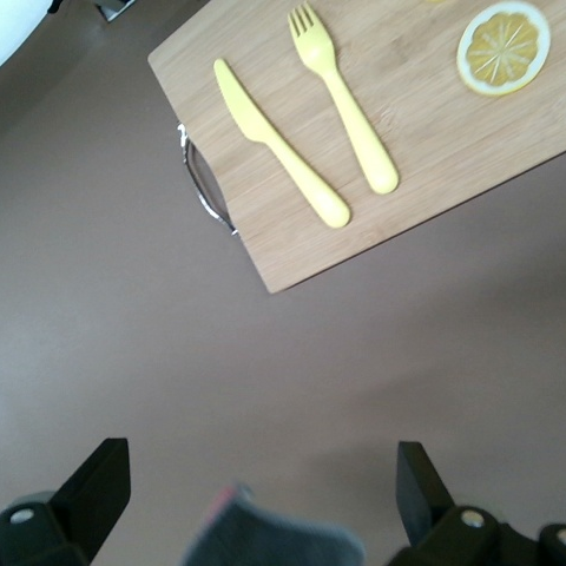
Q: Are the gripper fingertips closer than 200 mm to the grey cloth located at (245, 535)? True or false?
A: True.
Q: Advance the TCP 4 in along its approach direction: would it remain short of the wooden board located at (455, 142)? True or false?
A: True.
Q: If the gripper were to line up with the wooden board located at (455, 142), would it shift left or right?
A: right
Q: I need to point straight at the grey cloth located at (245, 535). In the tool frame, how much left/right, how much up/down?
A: 19 mm to the left; 99 mm down.
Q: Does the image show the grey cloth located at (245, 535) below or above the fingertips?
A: Below.
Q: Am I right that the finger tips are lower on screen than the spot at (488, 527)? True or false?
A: False.
